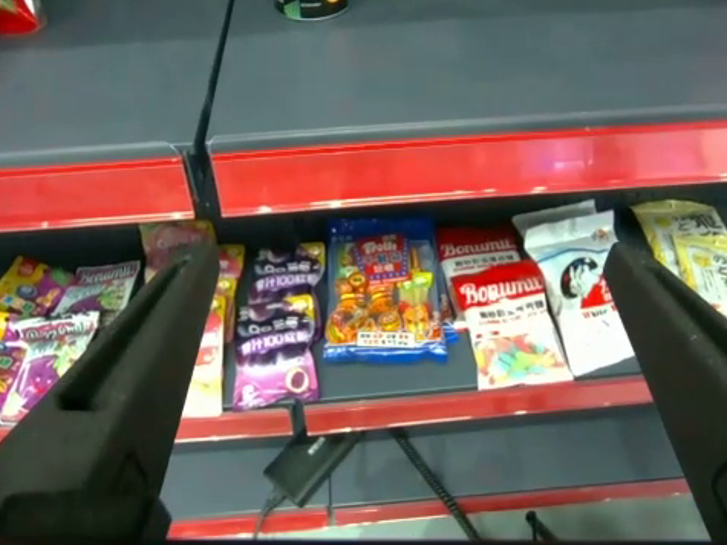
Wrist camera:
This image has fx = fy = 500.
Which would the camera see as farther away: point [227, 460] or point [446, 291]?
point [227, 460]
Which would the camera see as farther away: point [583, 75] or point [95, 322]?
point [95, 322]
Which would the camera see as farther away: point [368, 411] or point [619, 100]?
point [368, 411]
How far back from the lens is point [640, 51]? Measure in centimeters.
35.1
